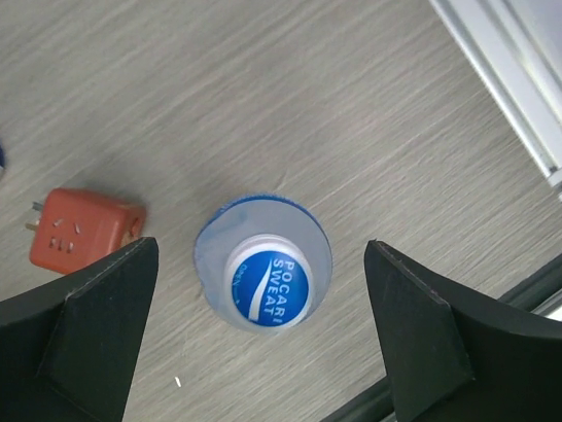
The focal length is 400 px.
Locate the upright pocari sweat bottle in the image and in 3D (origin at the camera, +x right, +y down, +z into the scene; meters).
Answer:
(268, 286), at (-0.005, 0.027, 0.147)

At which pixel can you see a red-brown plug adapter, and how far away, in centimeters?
(83, 230), 26.7 centimeters

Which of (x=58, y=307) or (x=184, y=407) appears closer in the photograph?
(x=58, y=307)

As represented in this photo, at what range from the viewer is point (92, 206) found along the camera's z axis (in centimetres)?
26.8

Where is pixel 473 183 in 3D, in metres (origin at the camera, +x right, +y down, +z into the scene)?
(0.162, -0.023, 0.341)

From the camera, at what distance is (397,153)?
1.105 feet

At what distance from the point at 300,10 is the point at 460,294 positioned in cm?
29.9

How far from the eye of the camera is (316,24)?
32.9 cm

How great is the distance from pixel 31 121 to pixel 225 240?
25.5 centimetres

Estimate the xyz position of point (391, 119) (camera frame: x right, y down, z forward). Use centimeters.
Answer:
(9.2, -7.6, 33.6)

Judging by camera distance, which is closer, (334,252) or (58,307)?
(58,307)

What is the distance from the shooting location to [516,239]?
13.60 inches

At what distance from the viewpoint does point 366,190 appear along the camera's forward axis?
336mm

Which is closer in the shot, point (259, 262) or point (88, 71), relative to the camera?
point (259, 262)

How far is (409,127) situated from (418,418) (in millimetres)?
275

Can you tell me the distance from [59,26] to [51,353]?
32.9cm

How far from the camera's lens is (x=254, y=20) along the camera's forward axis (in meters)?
0.33

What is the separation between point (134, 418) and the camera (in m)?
0.33

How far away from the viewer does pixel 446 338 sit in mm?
84
